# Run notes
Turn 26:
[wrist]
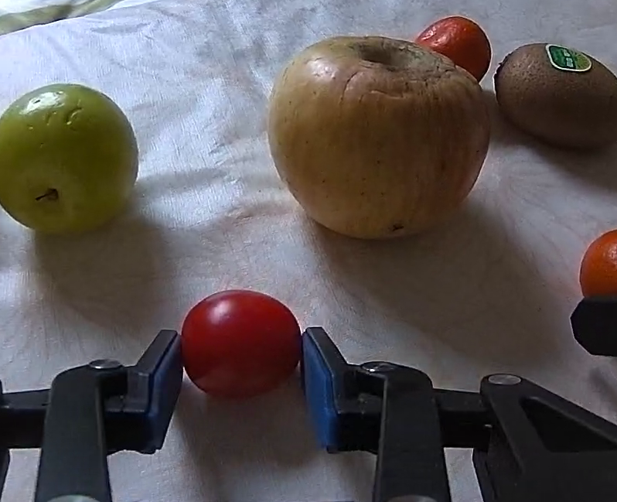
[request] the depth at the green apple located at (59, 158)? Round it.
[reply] 7 in.
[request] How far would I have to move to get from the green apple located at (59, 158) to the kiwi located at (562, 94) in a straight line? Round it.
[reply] 8 in.
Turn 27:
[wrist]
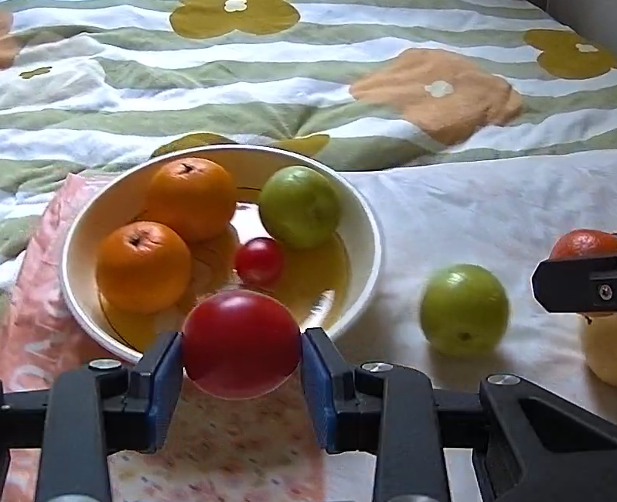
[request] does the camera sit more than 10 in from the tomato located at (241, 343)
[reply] No.
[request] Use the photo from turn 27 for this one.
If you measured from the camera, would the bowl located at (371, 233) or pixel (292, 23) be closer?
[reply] The bowl located at (371, 233).
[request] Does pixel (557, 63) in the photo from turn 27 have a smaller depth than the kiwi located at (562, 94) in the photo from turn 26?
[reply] No.
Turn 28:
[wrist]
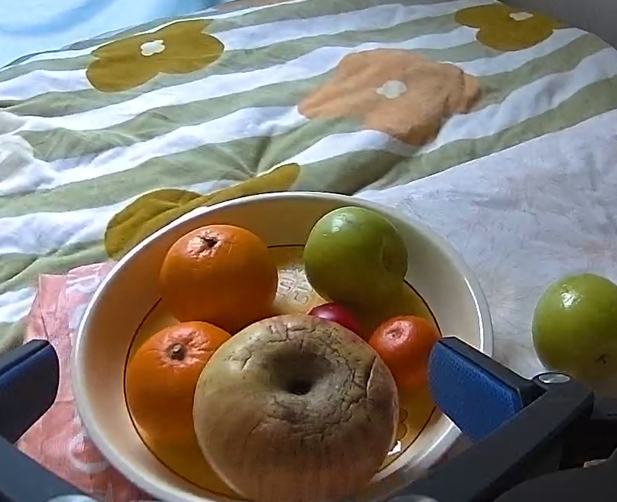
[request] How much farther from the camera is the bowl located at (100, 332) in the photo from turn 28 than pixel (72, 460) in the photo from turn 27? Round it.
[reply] 8 in.
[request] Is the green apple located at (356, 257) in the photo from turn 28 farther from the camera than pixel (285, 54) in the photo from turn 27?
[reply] No.
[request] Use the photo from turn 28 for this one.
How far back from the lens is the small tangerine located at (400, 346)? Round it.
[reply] 10 in.
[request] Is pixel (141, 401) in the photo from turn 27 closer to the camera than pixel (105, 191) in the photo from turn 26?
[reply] Yes.
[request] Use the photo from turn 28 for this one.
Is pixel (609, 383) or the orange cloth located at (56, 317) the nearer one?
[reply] Pixel (609, 383).
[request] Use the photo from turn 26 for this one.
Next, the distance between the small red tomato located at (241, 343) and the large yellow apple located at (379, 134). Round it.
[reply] 3 in.
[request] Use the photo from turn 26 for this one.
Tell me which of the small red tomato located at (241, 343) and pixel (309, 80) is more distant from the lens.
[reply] Pixel (309, 80).
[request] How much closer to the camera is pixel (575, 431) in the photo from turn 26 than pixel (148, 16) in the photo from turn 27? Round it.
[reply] 39 in.
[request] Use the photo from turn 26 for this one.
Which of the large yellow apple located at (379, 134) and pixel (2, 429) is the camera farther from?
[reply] The large yellow apple located at (379, 134).
